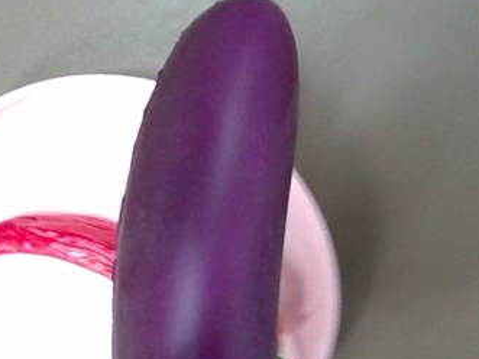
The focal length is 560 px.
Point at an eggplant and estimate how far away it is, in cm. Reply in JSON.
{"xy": [207, 193], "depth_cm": 10.6}
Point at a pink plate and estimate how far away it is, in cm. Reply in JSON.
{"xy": [10, 330], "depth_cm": 27.9}
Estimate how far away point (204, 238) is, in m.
0.10
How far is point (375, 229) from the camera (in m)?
0.26
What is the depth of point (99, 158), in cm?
24.9
